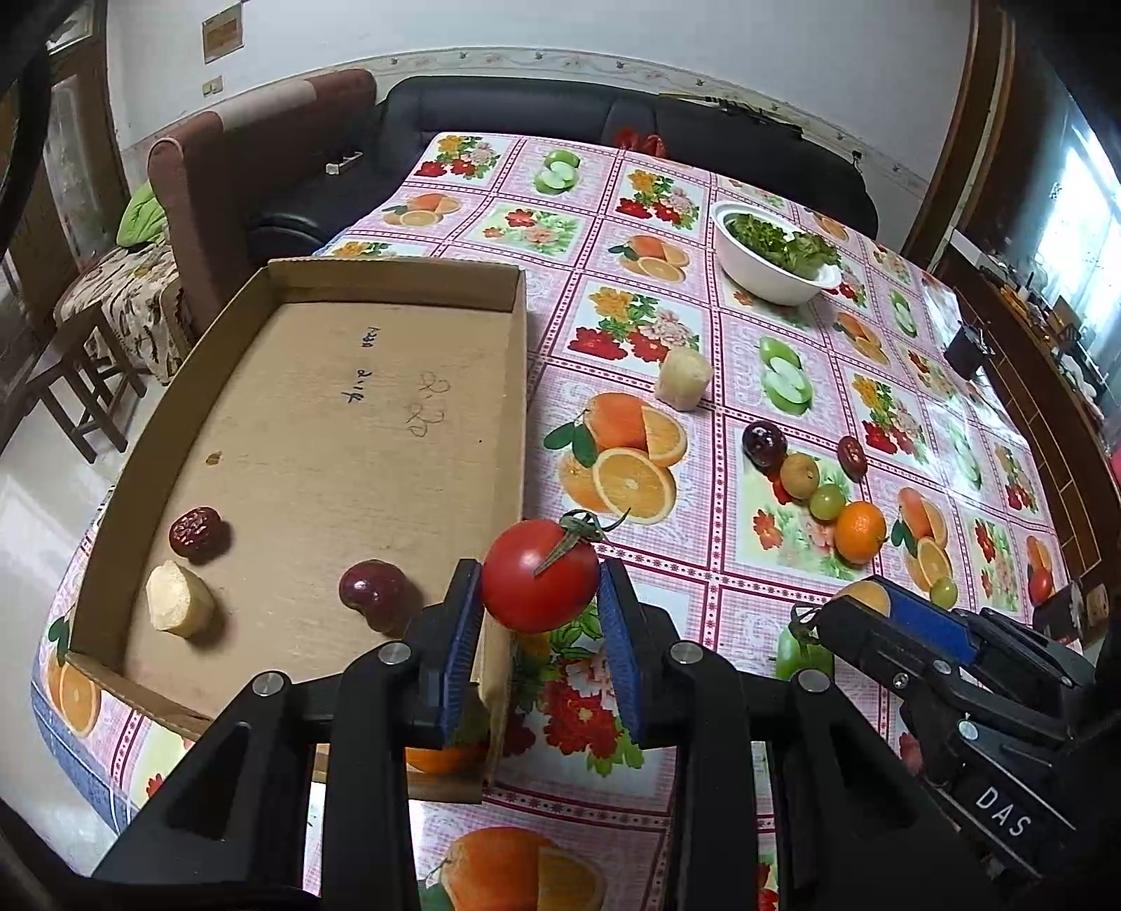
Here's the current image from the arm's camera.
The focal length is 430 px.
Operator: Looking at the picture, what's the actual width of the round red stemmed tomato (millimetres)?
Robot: 30 mm
